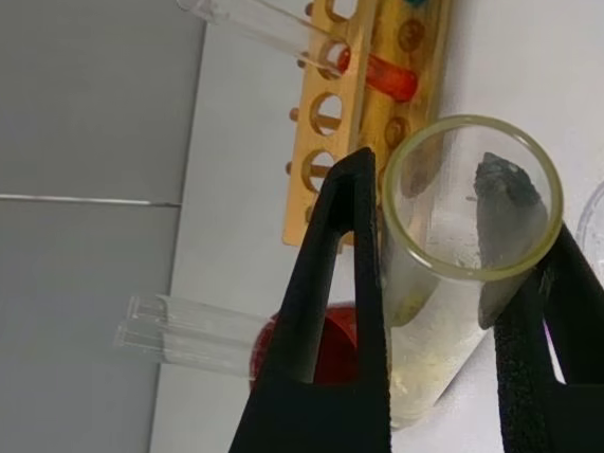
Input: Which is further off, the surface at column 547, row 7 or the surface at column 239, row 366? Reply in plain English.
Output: The farther one is the surface at column 239, row 366.
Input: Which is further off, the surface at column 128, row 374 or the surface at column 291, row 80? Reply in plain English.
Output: The farther one is the surface at column 128, row 374.
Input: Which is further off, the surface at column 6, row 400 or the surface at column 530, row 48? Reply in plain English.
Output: The farther one is the surface at column 6, row 400.
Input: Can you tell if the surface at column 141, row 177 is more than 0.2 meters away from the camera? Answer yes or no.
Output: Yes
